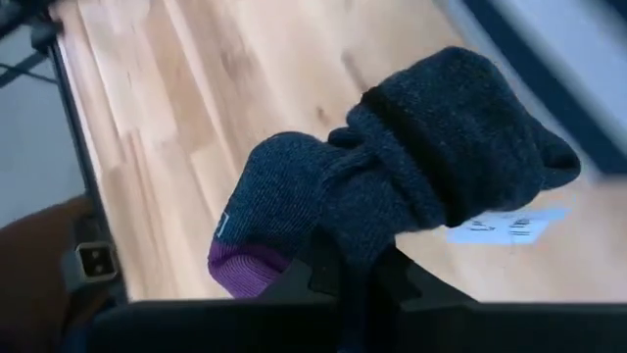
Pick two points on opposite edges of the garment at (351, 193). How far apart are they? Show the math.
Physical span ≈ 11.2 cm
Edges: (208, 265), (523, 107)
Span in pixels = sqrt((523 - 208)^2 + (265 - 107)^2) = 352 px
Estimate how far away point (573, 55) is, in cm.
23.5
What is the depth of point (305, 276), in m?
0.066
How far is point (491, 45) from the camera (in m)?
0.304
